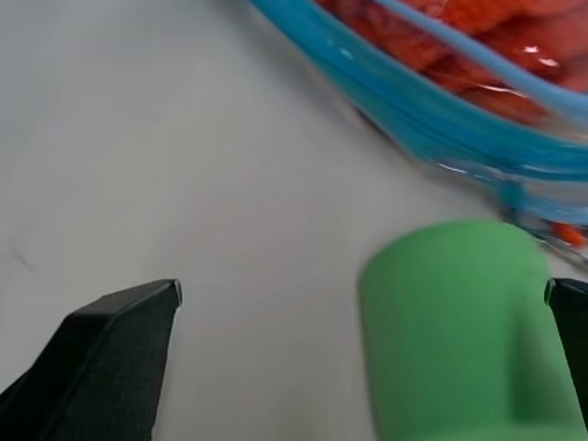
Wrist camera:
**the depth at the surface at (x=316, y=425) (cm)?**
~13.4 centimetres

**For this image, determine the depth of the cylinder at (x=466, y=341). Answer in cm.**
~10.9 centimetres

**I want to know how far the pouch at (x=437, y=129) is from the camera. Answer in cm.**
~15.5 centimetres

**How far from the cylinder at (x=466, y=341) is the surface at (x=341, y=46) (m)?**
~0.095 metres

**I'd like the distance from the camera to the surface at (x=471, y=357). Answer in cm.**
~10.7 centimetres

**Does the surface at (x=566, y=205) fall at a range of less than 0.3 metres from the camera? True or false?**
true

